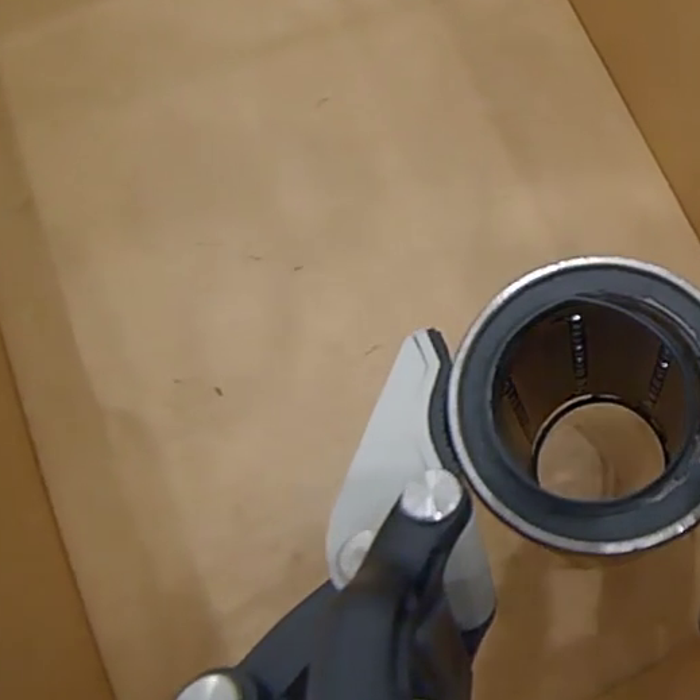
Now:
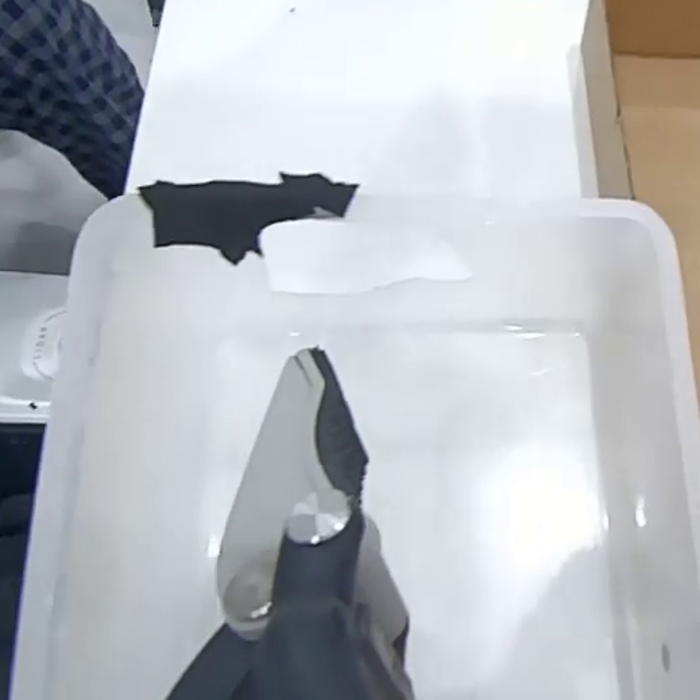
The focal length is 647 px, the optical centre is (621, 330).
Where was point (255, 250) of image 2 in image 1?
out of view
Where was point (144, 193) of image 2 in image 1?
out of view
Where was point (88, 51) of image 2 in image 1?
out of view
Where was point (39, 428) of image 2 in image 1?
out of view
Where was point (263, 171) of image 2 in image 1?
out of view
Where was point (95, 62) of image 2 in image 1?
out of view
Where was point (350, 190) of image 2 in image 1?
out of view
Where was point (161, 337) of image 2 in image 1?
out of view
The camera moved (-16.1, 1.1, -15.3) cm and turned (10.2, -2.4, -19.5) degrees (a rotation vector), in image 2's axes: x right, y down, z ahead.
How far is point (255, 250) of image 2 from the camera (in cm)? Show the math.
Same point in image 1: out of view, so can't triangulate
Estimated depth: about 23.5 cm
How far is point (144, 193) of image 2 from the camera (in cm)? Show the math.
Same point in image 1: out of view, so can't triangulate
Estimated depth: about 20.6 cm
